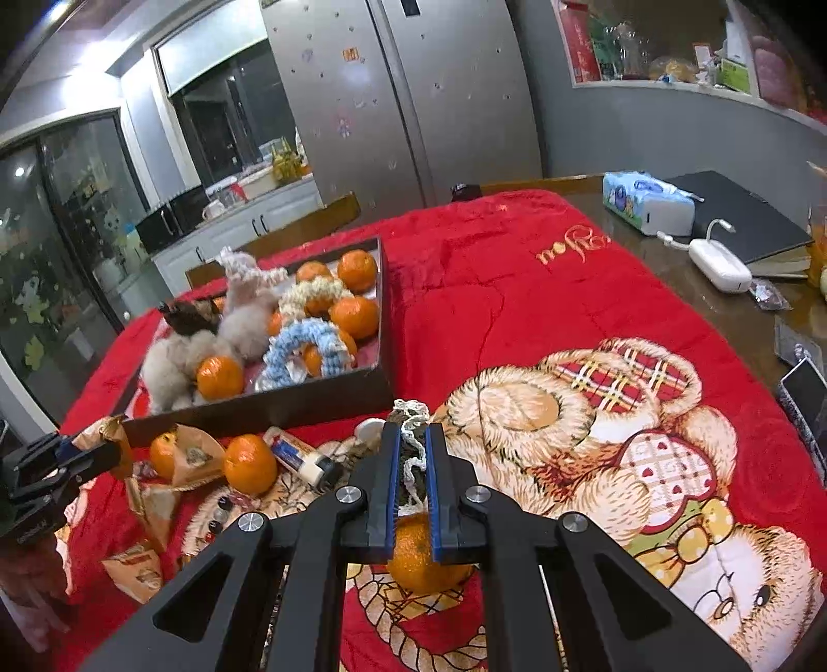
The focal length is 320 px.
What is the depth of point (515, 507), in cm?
7.2
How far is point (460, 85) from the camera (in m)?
0.849
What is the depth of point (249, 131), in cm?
151.2
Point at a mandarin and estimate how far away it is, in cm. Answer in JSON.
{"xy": [357, 269], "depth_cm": 29.6}
